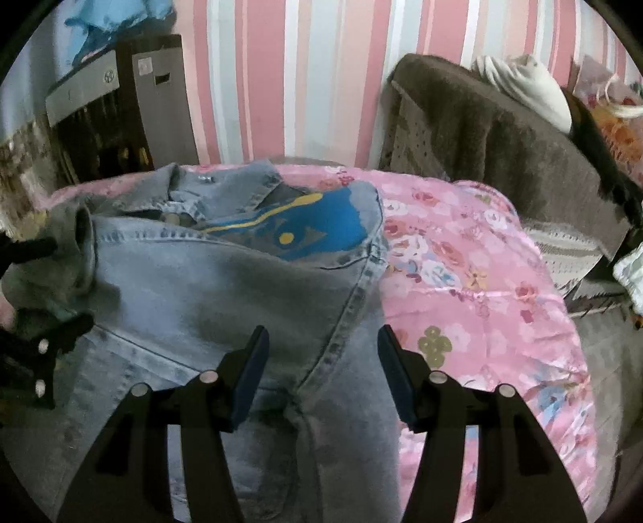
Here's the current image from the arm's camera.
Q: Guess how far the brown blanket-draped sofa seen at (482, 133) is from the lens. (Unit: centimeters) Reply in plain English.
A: The brown blanket-draped sofa seen at (482, 133) lies at roughly 27.0 centimeters from the camera.
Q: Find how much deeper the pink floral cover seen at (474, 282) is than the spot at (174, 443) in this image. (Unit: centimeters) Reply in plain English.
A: The distance from the camera to the pink floral cover seen at (474, 282) minus the distance to the spot at (174, 443) comes out to 10.4 centimeters.
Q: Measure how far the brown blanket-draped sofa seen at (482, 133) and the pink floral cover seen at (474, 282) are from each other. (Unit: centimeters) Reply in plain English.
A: Going straight from the brown blanket-draped sofa seen at (482, 133) to the pink floral cover seen at (474, 282) covers 24.1 centimeters.
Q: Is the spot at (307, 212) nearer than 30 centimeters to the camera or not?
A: yes
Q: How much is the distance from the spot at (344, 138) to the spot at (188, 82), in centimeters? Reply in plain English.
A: The segment joining the spot at (344, 138) and the spot at (188, 82) has a length of 56.2 centimeters.
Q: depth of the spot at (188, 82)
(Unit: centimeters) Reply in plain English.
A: The camera's distance to the spot at (188, 82) comes out to 54.7 centimeters.
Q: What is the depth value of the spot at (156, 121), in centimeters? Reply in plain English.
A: The spot at (156, 121) appears at a camera distance of 46.7 centimeters.
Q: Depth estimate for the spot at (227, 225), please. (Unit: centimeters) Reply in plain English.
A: The spot at (227, 225) is at a depth of 21.4 centimeters.
